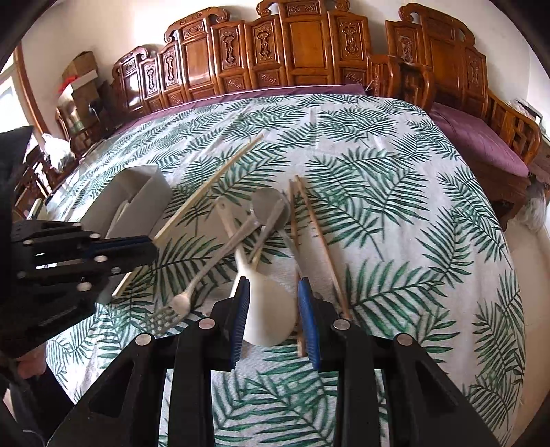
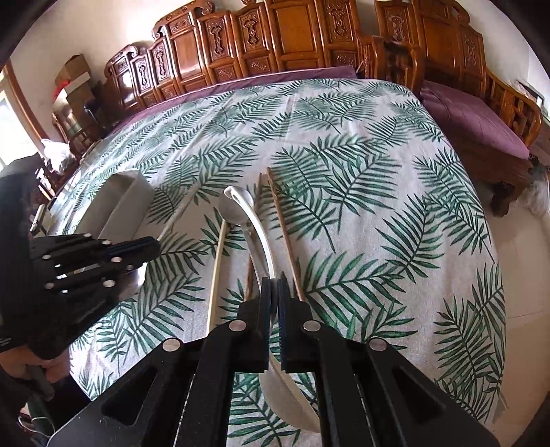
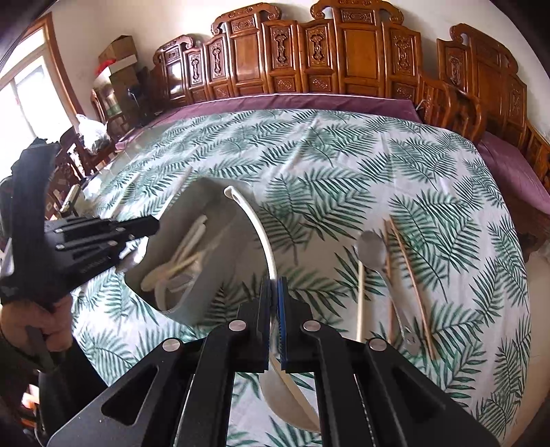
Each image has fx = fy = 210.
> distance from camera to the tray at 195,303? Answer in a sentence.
Its depth is about 21.7 cm.
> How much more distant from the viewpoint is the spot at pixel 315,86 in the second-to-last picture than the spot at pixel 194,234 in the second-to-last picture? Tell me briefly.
by 19.1 cm
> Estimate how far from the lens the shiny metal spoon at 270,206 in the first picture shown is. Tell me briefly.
Looks like 22.8 cm.
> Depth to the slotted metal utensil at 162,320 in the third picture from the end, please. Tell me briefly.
17.8 cm or so.
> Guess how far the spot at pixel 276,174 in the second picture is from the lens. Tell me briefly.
Roughly 27.7 cm from the viewpoint.
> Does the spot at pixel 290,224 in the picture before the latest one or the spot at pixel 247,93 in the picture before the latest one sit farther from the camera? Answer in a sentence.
The spot at pixel 247,93 in the picture before the latest one is more distant.
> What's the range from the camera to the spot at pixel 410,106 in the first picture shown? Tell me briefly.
Somewhere near 42.1 cm.
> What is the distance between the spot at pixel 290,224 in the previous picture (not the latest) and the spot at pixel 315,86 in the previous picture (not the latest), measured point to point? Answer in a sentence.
They're about 42.8 cm apart.
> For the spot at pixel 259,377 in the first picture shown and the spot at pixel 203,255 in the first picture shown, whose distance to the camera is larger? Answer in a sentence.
The spot at pixel 203,255 in the first picture shown sits farther back.
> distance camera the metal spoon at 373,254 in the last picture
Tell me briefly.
Somewhere near 24.6 cm.
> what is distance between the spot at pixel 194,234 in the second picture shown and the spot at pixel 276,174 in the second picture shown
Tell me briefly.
Around 13.2 cm, point to point.
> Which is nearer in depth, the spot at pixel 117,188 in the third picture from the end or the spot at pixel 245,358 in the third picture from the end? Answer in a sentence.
That would be the spot at pixel 245,358 in the third picture from the end.
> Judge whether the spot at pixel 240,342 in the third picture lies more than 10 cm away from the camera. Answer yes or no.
No
